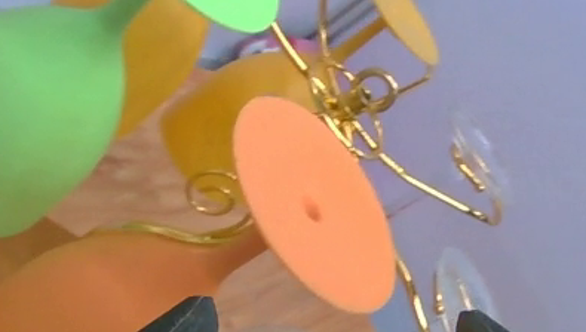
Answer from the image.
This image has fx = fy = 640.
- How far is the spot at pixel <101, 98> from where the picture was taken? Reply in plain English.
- It's 10.2 in away.
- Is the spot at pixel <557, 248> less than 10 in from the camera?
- no
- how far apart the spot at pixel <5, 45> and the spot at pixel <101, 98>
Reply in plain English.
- That's roughly 1.5 in.
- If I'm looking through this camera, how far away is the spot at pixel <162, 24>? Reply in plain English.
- I'd estimate 13.1 in.
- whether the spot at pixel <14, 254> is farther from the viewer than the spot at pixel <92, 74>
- yes
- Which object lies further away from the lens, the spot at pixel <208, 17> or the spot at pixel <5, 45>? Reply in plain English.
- The farther one is the spot at pixel <5, 45>.
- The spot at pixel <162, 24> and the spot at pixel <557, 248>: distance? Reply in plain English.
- Just about 25.8 in.
